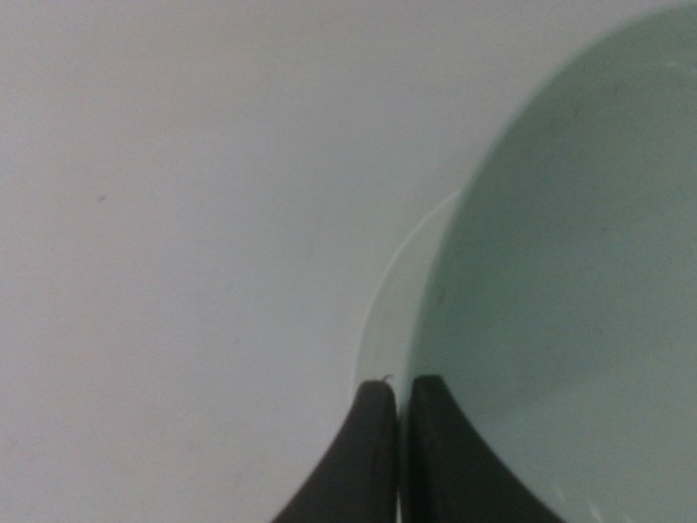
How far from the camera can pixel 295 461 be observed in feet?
0.739

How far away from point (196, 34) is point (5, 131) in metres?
0.074

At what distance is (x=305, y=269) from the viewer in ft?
0.782

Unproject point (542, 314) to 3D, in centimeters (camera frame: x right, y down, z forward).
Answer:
(4.4, 1.2, 14.8)

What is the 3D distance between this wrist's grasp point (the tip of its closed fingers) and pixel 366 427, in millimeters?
24

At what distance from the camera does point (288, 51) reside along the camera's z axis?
0.831ft

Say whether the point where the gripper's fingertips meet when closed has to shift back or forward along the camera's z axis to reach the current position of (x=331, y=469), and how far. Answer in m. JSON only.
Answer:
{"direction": "back", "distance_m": 0.033}

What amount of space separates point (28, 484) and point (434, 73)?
204 millimetres

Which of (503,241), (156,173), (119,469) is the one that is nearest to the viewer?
(503,241)

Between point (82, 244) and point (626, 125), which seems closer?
point (626, 125)

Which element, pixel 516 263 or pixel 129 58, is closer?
pixel 516 263

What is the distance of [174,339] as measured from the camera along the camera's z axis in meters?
0.225

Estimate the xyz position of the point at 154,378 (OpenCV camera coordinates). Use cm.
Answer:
(-6.4, 3.9, 22.2)

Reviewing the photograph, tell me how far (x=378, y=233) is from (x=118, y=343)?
98 millimetres

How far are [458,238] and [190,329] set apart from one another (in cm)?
9.8

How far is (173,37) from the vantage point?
246 mm

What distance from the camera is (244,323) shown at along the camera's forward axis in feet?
0.757

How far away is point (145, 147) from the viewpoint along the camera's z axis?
0.774 ft

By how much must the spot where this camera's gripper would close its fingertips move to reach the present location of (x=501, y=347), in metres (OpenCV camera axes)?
(0.024, -0.010, 0.029)

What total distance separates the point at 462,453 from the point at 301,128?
181 millimetres

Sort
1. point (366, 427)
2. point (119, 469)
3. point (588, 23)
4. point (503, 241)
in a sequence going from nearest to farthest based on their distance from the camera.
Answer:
point (366, 427) → point (503, 241) → point (119, 469) → point (588, 23)

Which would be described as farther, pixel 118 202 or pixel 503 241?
pixel 118 202

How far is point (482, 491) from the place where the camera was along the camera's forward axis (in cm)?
7.8

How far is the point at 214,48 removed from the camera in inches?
9.76

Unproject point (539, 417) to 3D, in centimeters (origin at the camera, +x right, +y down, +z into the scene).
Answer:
(4.4, 3.6, 14.9)

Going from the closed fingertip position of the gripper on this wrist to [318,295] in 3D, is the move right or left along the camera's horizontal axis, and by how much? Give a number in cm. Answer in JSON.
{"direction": "left", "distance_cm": 2.1}

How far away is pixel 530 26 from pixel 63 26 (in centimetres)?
18.3
